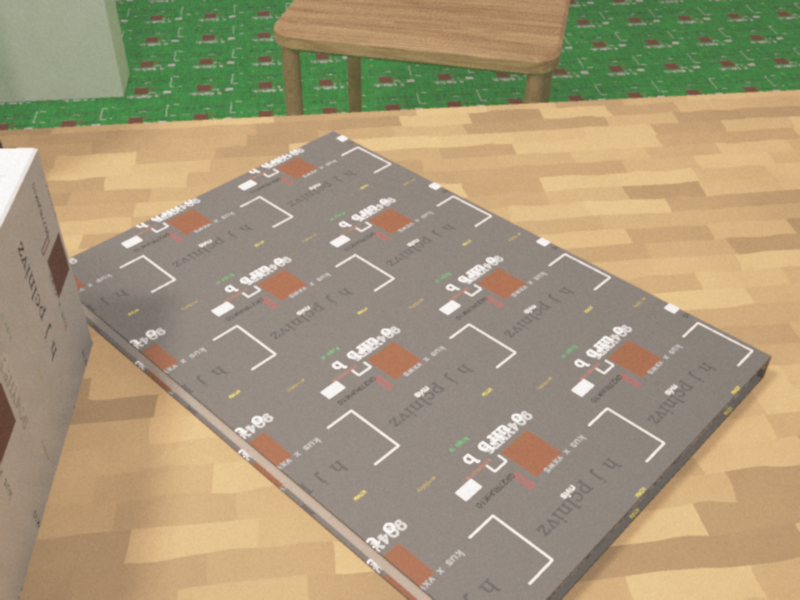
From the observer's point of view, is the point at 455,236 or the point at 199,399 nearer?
the point at 199,399

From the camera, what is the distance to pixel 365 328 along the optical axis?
0.302 meters

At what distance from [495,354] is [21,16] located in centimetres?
202.0

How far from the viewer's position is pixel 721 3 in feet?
8.680

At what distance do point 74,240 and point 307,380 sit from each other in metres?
0.135

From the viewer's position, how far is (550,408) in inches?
10.82

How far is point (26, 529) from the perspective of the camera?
0.790 ft

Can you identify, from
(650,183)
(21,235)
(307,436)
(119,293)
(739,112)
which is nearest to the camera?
(21,235)

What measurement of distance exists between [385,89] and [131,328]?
1969 millimetres

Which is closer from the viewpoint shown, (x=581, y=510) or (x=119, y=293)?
(x=581, y=510)

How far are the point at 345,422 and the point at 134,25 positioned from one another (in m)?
2.453

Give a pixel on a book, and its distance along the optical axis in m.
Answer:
[417, 368], 0.288 m

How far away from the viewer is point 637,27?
250.4cm

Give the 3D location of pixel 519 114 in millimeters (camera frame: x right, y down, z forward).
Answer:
(59, -92, 442)

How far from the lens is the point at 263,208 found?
1.170ft

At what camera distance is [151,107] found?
2111 mm

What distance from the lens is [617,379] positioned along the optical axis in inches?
11.22

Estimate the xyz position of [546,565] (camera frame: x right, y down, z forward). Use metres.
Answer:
(0.038, 0.069, 0.232)
